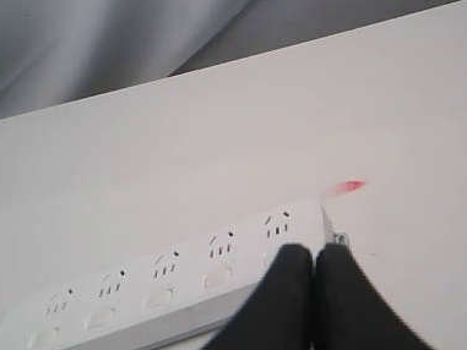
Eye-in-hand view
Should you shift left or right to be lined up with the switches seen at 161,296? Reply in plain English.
I'm going with left.
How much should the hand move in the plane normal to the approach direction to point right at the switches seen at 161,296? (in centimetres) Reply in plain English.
The gripper should go 9.2 cm to the left and 15.4 cm down.
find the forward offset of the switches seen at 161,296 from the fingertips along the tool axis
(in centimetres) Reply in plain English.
Approximately 23.3 cm.
